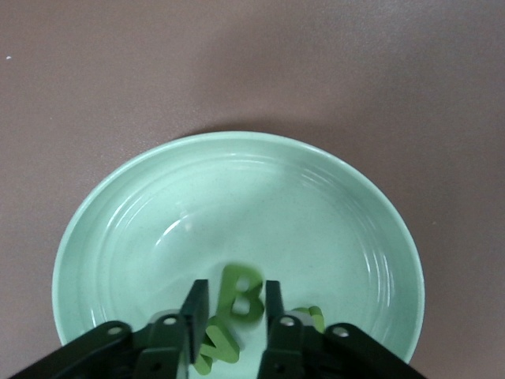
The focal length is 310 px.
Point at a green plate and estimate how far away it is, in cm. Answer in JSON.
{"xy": [269, 203], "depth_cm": 17.2}
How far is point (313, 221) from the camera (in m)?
0.174
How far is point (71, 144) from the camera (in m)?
0.169
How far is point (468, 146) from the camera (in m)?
0.170
